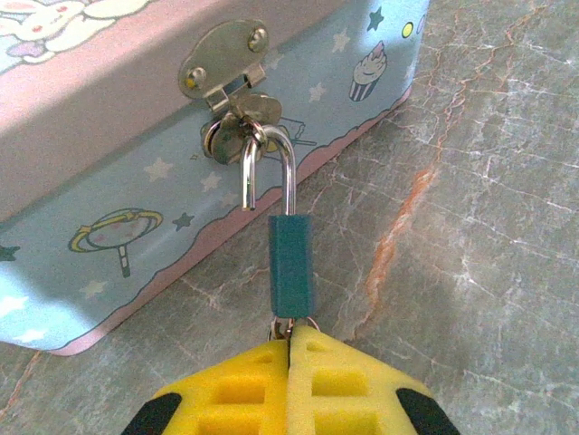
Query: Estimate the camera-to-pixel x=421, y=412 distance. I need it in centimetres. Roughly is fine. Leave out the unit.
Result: 5
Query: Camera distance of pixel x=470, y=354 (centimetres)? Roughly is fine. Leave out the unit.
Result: 10
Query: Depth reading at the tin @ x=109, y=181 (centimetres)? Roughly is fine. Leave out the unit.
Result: 8
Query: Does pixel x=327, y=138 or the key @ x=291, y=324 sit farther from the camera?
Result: pixel x=327, y=138
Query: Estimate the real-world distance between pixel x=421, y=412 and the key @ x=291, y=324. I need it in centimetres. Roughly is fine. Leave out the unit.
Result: 4
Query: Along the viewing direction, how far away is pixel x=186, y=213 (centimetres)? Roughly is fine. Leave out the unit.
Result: 10
